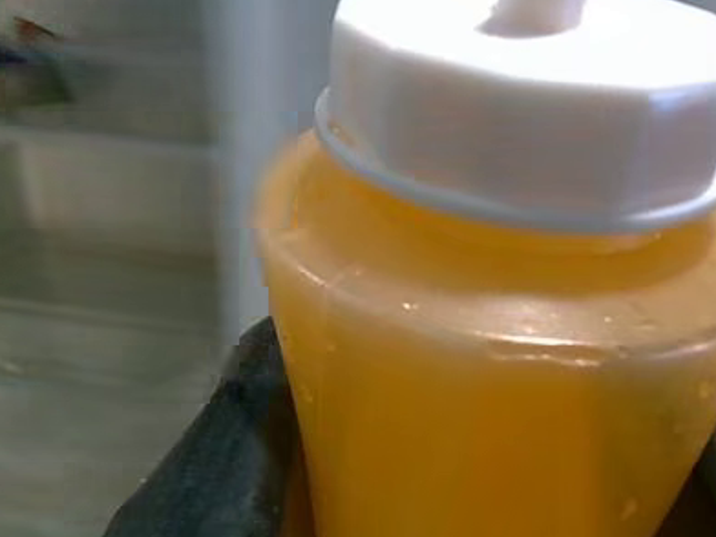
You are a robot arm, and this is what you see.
1. the depth at the orange squeeze bottle at (517, 371)?
roughly 0.053 m
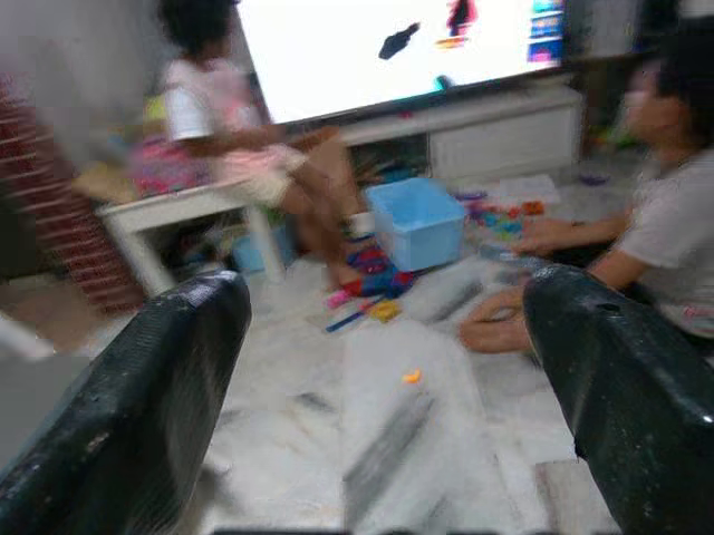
2. the depth at point (248, 151)?
roughly 1.284 m
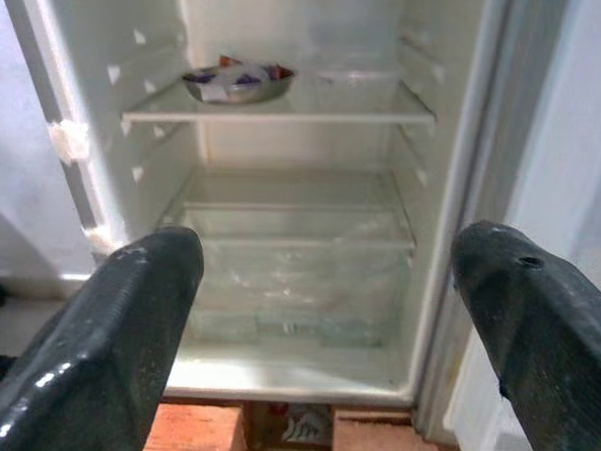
3. the depth at the metal bowl at (240, 80)?
roughly 0.512 m
